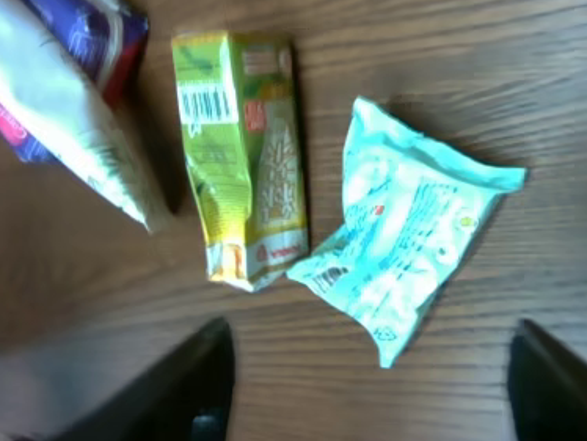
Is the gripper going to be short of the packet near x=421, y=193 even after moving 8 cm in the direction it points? Yes.
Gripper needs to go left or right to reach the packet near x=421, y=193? Right!
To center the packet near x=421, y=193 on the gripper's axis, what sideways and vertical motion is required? 2.3 cm to the right, 4.1 cm down.
